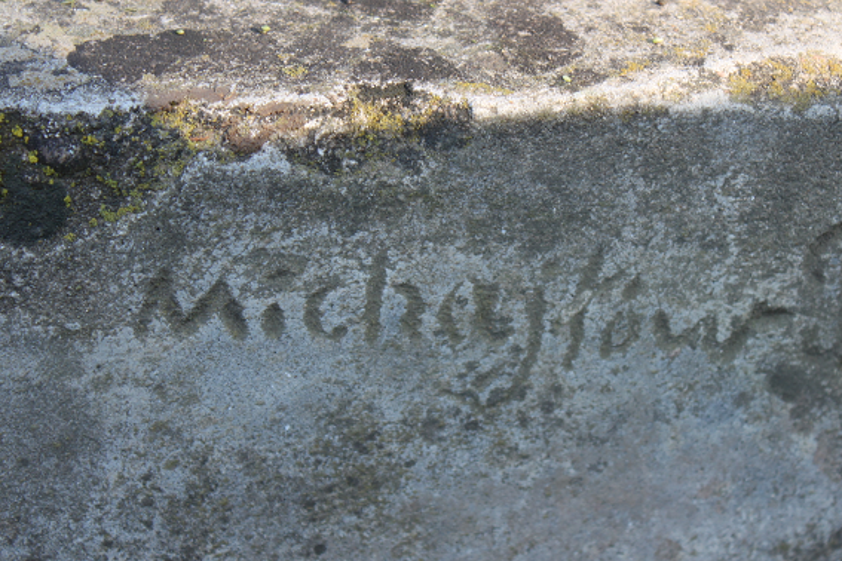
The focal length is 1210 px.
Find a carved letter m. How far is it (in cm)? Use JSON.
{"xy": [196, 313], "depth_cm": 37.4}
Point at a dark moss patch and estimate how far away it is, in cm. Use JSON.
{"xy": [33, 175], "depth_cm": 34.8}
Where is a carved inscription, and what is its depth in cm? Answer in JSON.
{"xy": [527, 312], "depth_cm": 38.8}
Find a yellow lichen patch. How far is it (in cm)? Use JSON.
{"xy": [820, 77], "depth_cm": 37.1}
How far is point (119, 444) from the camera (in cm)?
38.6
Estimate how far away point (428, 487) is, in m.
0.406
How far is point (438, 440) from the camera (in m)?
0.401
